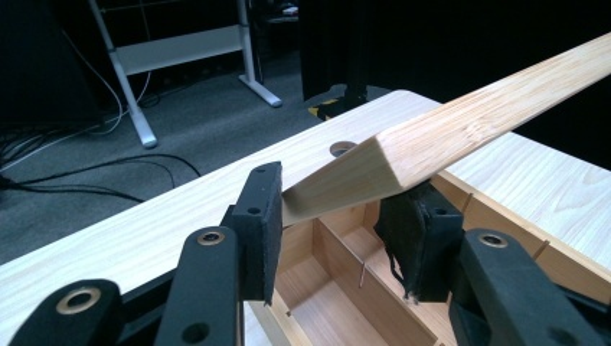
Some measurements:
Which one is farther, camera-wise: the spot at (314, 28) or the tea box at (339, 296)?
The spot at (314, 28).
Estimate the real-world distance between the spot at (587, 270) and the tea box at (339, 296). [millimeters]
198 mm.
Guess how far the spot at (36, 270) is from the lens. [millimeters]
330 mm.
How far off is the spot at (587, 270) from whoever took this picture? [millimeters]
237 mm.
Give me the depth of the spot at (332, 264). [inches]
11.8 in.
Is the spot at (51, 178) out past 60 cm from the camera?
Yep.
